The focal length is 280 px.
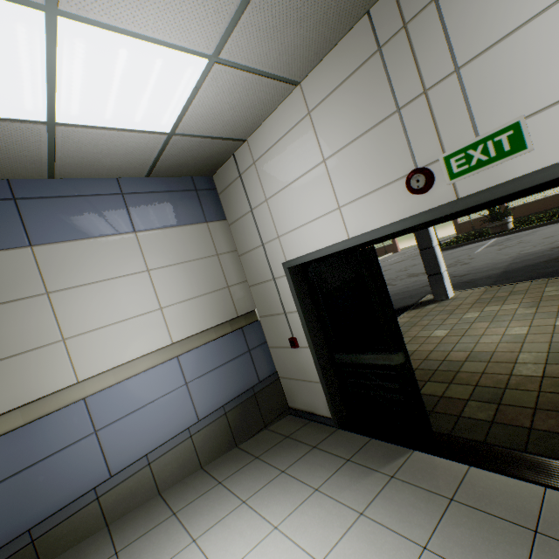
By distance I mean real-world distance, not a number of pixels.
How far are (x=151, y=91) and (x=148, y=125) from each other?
0.45 metres

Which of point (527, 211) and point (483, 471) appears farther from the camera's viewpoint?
point (527, 211)

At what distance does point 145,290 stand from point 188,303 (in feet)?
1.82

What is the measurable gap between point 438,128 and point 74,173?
3.55 metres

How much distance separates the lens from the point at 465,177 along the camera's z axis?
2.01 metres

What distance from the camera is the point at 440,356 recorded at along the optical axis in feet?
15.2

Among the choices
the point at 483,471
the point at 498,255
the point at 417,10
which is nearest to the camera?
the point at 417,10

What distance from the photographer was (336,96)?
256cm

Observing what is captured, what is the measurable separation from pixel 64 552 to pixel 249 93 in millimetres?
4605

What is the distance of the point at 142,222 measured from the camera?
140 inches

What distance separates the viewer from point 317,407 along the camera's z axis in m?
3.90

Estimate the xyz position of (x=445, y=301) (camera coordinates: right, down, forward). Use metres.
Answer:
(4.50, 0.61, 7.59)

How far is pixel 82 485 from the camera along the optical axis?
8.98ft

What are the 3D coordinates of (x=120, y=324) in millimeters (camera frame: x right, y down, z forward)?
(-1818, 513, 3188)

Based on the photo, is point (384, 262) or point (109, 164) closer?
point (109, 164)

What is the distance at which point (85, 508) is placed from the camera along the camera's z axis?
270 centimetres

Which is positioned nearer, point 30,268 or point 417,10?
point 417,10

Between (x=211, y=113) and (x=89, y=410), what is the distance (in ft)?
10.7

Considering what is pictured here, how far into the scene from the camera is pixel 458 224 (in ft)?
95.5

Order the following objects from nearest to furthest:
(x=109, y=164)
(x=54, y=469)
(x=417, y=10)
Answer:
(x=417, y=10) < (x=54, y=469) < (x=109, y=164)

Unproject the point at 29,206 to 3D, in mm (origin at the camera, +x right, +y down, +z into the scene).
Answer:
(-2574, -750, 2875)

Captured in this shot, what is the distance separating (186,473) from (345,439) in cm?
193

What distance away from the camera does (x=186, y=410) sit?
3.46m
